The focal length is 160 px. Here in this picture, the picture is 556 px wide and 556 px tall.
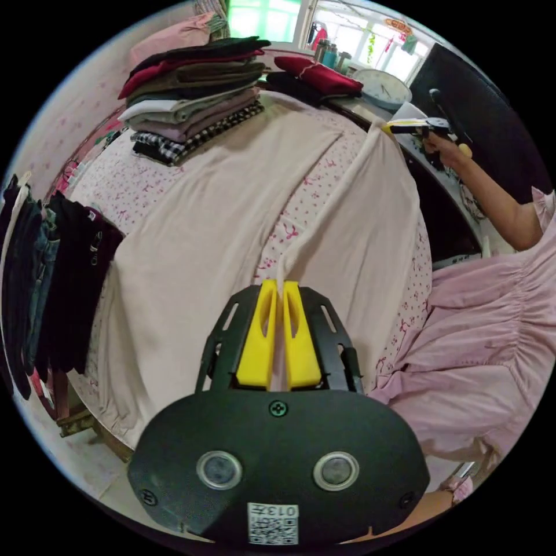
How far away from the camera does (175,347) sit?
0.259 meters

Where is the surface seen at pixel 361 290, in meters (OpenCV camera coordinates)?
(0.167, 0.016, 0.312)

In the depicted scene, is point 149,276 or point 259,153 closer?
point 149,276

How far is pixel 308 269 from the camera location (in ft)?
1.007

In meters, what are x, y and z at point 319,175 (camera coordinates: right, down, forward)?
(0.099, -0.269, 0.354)

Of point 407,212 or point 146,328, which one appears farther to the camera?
point 407,212

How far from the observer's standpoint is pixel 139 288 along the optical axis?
0.269 meters

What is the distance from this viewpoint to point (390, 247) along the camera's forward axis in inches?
13.41

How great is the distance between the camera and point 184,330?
267 mm

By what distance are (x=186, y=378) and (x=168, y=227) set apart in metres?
0.315

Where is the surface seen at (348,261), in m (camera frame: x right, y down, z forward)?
(0.139, -0.044, 0.319)

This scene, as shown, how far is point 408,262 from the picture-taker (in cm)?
34.6

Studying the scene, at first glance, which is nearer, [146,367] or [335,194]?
[146,367]

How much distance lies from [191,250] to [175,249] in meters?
0.038

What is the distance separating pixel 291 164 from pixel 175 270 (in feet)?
1.221

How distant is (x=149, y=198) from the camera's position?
306 mm

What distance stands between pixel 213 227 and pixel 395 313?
0.446 m

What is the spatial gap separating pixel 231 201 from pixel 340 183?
27.2 cm

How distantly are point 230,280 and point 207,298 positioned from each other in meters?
0.054

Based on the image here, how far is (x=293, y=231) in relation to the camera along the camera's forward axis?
12.54 inches

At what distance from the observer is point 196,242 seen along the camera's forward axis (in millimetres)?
298
